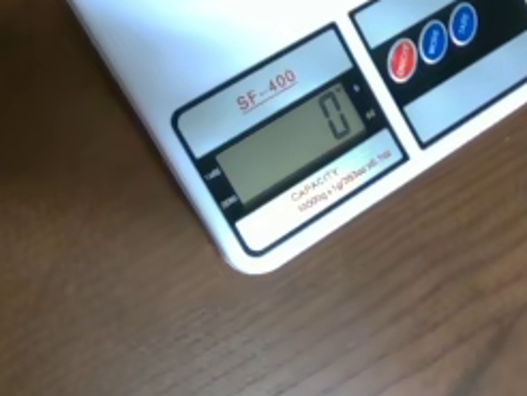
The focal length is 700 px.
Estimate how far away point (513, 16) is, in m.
0.259
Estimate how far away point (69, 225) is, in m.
0.231
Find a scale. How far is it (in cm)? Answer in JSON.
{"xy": [320, 61], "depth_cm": 23.8}
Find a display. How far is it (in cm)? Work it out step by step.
Pixel: (320, 125)
Edge pixels: (230, 180), (352, 104)
Apparent span = sqrt((352 - 230)^2 + (180 - 104)^2) = 144 px
Actual span: about 5.0 cm
Distance from the camera = focal length * actual span / apparent span = 700 * 5.0 / 144 = 24.3 cm
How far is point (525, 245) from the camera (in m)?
0.267
